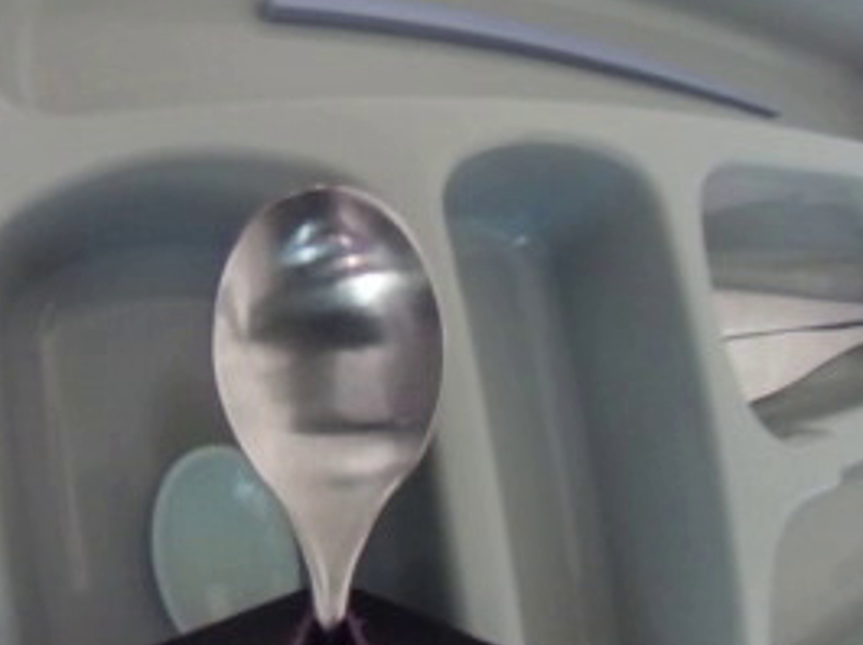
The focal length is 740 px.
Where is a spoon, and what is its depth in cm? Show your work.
Pixel: (327, 311)
Edges: (238, 438), (442, 360)
Apparent size = √((442 - 238)² + (438 - 360)²) = 218 px
True size ≈ 2.6 cm
Distance = focal length × true size / apparent size = 740 × 2.6 / 218 = 8.8 cm
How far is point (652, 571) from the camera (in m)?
0.120
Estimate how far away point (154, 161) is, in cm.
9.6
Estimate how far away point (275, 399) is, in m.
0.086
